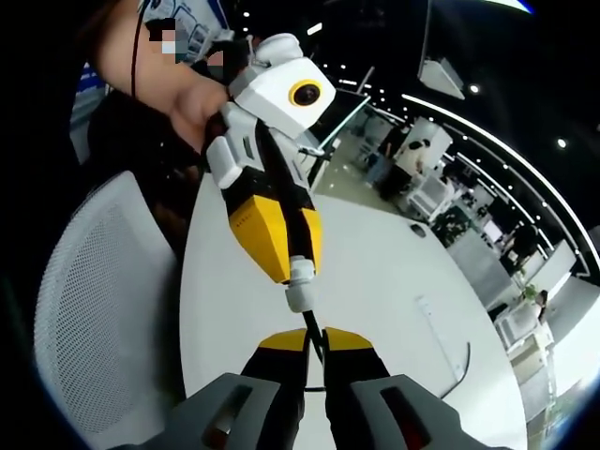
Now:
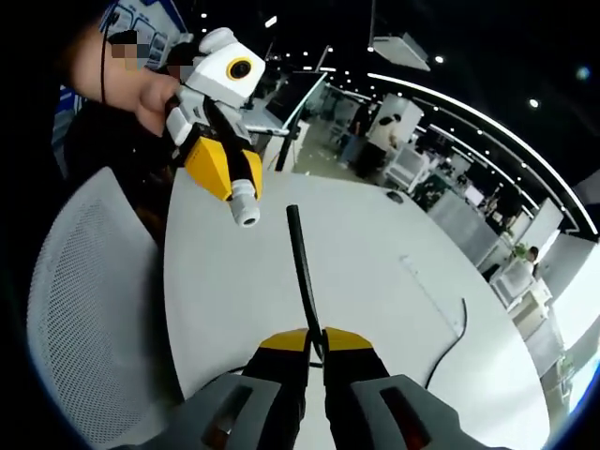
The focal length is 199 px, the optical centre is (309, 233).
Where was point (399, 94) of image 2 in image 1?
[431, 118]
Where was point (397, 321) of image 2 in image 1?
[405, 363]
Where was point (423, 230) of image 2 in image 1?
[441, 267]
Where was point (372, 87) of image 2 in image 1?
[405, 109]
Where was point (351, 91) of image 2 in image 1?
[383, 110]
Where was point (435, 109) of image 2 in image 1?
[464, 138]
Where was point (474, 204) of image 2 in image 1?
[492, 240]
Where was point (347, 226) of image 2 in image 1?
[370, 260]
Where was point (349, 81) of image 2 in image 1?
[383, 99]
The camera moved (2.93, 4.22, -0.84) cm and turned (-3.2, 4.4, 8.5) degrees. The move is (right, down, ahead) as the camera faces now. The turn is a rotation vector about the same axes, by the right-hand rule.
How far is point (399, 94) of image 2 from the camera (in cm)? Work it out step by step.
Same point in image 1: (431, 118)
Lens distortion: too large to triangulate
Estimated depth: about 403.0 cm
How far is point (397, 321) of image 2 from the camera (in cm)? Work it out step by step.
Same point in image 1: (405, 363)
Lens distortion: too large to triangulate
Estimated depth: about 35.5 cm
